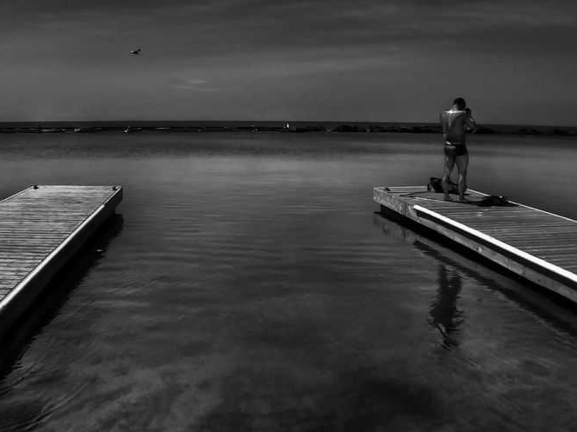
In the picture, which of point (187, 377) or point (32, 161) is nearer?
point (187, 377)

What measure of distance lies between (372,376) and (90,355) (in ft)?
12.1

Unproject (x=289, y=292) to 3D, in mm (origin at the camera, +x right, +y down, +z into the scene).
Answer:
(-13, 1420, 10159)

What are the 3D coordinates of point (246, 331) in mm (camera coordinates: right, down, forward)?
(-650, 1745, 8219)

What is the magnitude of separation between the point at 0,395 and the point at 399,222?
1306cm

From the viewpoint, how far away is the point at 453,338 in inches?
324

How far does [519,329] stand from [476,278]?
2809 mm

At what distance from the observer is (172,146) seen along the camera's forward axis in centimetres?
6364

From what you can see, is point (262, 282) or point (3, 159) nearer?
point (262, 282)

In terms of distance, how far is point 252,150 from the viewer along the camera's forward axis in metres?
56.7

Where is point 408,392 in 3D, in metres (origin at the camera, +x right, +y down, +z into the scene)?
(1.38, 2.06, 6.52)

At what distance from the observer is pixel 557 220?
12.9 metres

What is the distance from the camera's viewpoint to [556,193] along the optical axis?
26.1m

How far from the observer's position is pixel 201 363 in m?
7.06

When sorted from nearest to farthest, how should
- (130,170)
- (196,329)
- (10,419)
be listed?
1. (10,419)
2. (196,329)
3. (130,170)

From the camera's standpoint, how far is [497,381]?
689 centimetres

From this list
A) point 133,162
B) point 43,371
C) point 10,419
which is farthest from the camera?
point 133,162

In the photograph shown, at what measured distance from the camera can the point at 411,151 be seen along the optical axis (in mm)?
61110

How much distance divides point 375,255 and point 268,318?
16.2 feet

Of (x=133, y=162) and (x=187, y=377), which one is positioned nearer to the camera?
(x=187, y=377)

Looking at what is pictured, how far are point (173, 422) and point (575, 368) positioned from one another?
16.6 ft

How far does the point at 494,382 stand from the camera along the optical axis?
686 cm

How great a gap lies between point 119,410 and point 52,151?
175 feet
